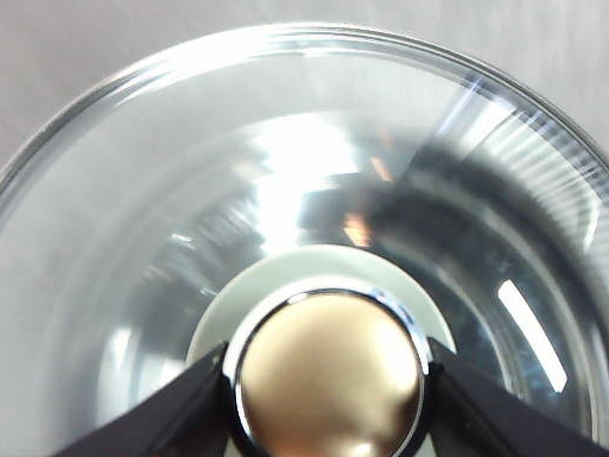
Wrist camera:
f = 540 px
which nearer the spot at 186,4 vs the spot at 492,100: The spot at 492,100
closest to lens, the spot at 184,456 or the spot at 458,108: The spot at 184,456
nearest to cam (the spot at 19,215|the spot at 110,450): The spot at 110,450
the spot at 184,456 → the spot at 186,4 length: 42.1 cm
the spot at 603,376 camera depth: 17.8 cm
